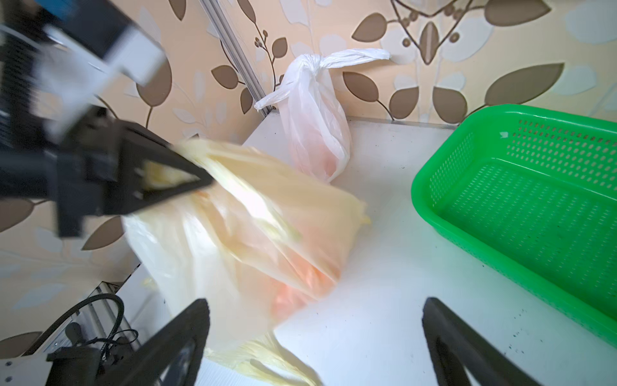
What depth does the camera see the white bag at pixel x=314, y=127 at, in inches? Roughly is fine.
18 in.

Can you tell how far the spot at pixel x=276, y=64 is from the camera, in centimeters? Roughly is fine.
69 cm.

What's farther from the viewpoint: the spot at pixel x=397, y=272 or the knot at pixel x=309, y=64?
The knot at pixel x=309, y=64.

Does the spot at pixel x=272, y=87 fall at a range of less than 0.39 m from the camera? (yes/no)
No.

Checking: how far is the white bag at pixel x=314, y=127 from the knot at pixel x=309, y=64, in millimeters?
127 mm.

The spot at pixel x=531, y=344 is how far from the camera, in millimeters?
275 mm.

